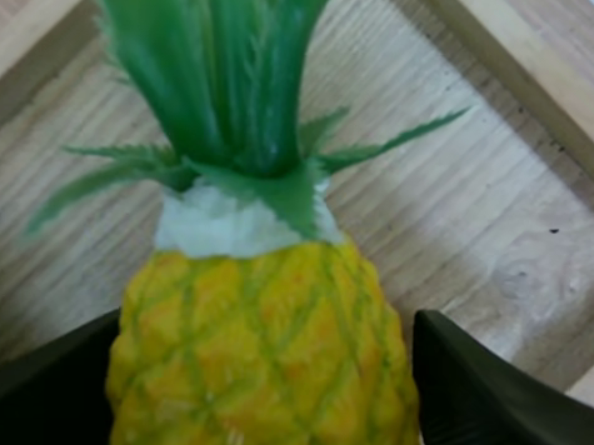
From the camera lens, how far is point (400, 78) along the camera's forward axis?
0.123 metres

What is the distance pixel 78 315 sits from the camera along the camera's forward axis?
13.4 cm

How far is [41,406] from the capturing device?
83mm

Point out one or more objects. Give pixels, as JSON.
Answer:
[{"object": "green leafy crown", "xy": [276, 126]}]

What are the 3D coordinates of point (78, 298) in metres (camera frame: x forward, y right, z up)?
(0.133, -0.058, -0.020)

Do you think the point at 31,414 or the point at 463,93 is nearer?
the point at 31,414

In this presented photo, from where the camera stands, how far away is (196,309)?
0.078 meters

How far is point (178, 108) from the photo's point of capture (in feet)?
0.253

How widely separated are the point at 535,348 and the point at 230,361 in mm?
88

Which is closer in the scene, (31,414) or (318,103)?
(31,414)

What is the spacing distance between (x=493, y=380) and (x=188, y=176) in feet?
0.201

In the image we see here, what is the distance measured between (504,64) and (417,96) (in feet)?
0.074

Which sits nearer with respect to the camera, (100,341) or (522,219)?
(100,341)

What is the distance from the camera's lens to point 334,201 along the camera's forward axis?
0.414ft

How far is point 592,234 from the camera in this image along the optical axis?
0.120m

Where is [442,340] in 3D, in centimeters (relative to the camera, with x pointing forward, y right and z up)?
(9.5, 2.9, -2.3)

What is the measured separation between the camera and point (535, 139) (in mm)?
120
